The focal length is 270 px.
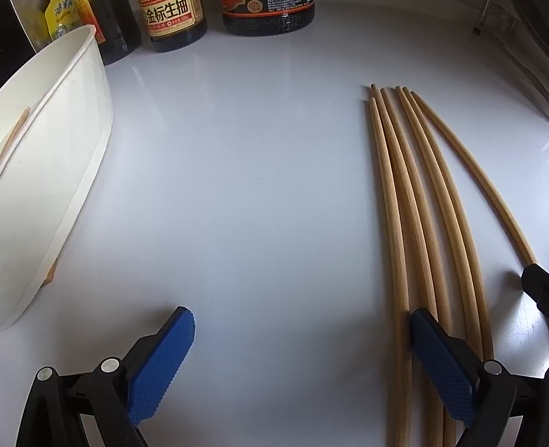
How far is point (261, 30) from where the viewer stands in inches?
8.62

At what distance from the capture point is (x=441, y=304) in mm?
104

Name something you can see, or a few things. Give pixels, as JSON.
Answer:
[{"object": "white oval container", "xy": [40, 186]}, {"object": "chopstick", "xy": [12, 137]}]

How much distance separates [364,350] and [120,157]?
0.193 meters

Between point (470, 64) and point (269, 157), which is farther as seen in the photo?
point (470, 64)

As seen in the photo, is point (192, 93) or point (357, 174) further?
point (192, 93)

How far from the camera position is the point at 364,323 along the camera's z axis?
0.109 m

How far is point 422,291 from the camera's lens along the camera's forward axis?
0.109m

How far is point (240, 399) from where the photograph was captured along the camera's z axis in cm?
9.9

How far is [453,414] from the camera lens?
0.055 m

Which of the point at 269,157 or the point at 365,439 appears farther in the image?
the point at 269,157

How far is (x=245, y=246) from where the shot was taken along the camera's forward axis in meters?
0.130

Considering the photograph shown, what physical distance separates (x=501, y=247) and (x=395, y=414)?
11.1cm

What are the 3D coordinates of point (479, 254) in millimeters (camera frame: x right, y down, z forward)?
(111, 16, 115)

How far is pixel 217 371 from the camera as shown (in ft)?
0.345

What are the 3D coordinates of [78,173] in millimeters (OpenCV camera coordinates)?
(-120, -31, 129)

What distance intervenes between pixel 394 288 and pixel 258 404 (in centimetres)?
8.2

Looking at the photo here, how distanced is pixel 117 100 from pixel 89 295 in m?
0.179
